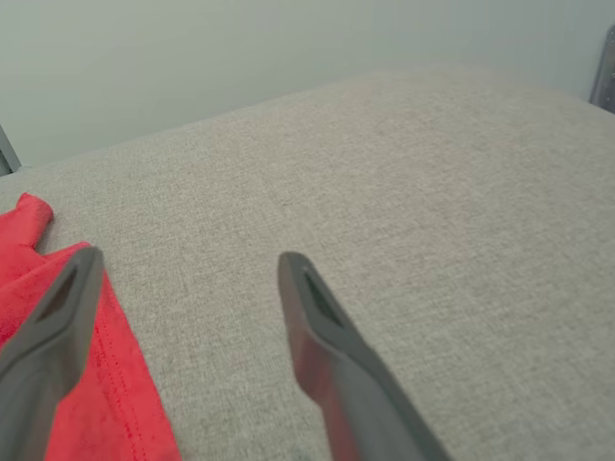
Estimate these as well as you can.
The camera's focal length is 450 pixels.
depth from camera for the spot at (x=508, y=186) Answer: 273 mm.
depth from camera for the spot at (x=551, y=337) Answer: 198 mm.
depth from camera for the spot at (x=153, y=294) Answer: 215 mm.
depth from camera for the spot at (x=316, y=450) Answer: 162 mm.
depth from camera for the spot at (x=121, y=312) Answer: 204 mm.
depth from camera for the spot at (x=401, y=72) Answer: 432 mm.
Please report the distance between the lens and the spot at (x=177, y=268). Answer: 230 mm.
